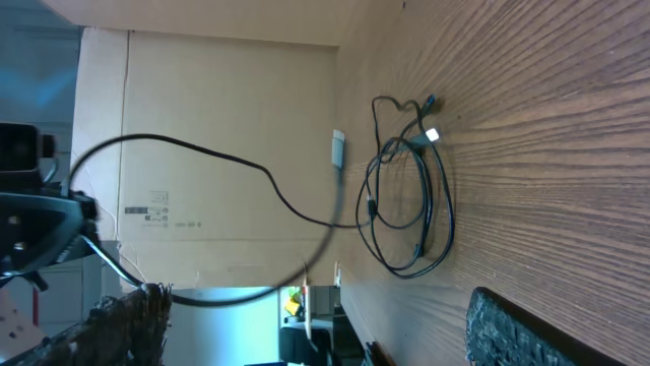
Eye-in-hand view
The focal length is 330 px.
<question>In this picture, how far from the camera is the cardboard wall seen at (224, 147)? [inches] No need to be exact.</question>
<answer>40 inches</answer>
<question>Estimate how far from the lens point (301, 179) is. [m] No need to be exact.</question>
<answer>1.05 meters</answer>
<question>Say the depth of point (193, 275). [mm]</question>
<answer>1005 millimeters</answer>
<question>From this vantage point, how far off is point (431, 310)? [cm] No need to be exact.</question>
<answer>40 centimeters</answer>
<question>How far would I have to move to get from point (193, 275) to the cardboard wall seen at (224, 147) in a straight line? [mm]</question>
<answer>401 millimeters</answer>
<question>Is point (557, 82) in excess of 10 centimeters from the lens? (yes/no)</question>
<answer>yes</answer>
